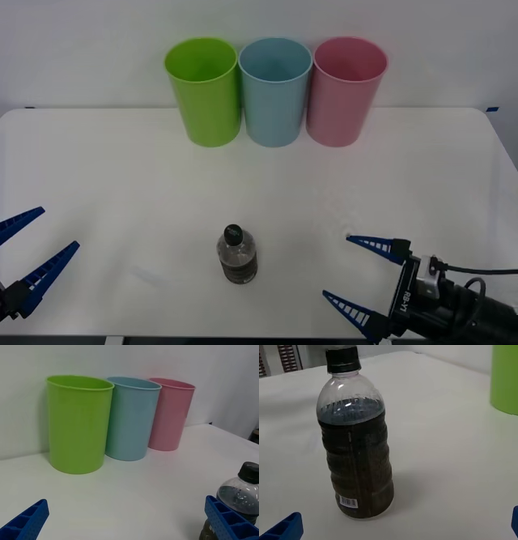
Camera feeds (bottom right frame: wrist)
Q: Do you know how wide the bottle at column 356, row 436 is (inches)? Format: JSON
A: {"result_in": 2.5}
Q: Tell me how far into the scene the bottle at column 356, row 436 sits, measured from the camera. Answer in inches. Format: JSON
A: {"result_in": 10.6}
